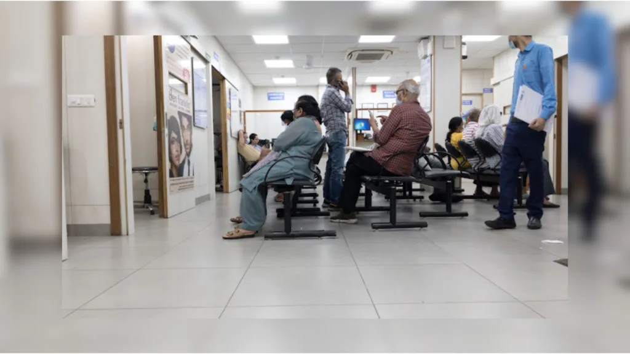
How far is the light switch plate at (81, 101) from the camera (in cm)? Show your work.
Endpoints: (66, 100), (95, 100)
Actual size ≈ 21.9 cm
Size in pixels = 95 − 66 = 29 px
Focal length ≈ 380 px
Depth = focal length × actual size ÷ size in pixels = 380 × 21.9 ÷ 29 = 287.0 cm
